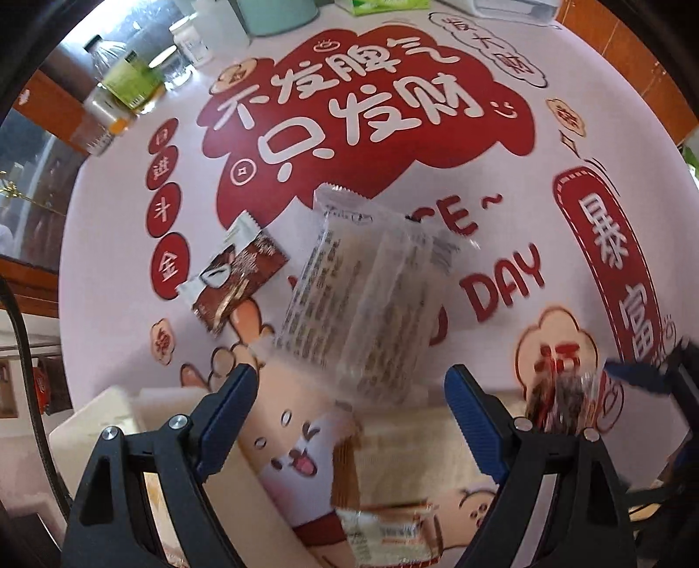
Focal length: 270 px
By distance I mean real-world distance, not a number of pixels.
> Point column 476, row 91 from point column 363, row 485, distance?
33.3 centimetres.
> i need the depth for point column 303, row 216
18.7 centimetres.
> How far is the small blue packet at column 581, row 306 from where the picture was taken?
I don't see the small blue packet anywhere in the frame.
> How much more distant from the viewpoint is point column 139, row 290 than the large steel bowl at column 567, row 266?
No large steel bowl in view, so I can't say.
